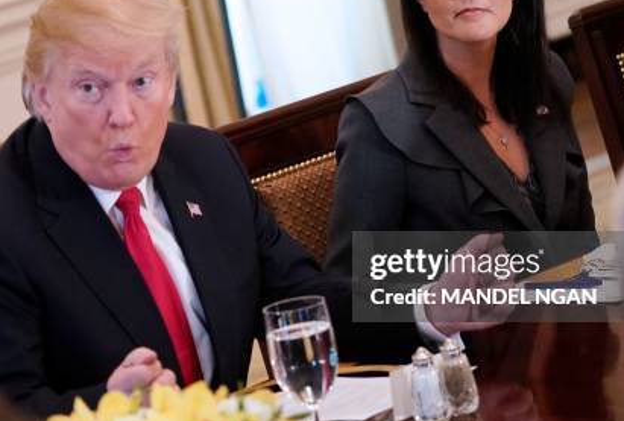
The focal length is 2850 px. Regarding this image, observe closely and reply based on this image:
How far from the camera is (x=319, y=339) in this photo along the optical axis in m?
3.33

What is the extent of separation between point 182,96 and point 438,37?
5.27 m

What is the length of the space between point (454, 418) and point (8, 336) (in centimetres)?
81

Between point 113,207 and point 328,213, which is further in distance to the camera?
point 328,213

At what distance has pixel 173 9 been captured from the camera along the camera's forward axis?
14.8 feet

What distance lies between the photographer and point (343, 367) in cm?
428

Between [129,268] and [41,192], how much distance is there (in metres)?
0.19

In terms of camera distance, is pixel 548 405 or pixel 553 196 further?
pixel 553 196

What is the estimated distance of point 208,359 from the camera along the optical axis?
4544 mm

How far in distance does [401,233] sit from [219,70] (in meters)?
5.66

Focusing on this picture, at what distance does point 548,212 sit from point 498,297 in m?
1.13

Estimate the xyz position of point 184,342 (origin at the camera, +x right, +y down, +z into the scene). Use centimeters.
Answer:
(-20, 21, 450)

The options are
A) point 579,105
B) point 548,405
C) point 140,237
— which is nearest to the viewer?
point 548,405

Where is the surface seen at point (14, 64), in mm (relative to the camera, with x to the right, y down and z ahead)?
(-1077, -527, 10301)

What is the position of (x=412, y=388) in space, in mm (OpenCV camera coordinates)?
(129, 228, 3671)

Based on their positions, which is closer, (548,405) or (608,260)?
(548,405)

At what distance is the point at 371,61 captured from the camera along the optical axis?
1184 centimetres

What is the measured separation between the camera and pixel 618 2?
573 cm

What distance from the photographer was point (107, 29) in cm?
432

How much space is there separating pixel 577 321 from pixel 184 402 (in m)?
1.71

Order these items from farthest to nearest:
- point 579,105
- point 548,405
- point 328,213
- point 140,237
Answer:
point 579,105 > point 328,213 > point 140,237 > point 548,405

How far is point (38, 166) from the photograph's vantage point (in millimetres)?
4502

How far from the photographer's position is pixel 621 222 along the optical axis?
216 cm
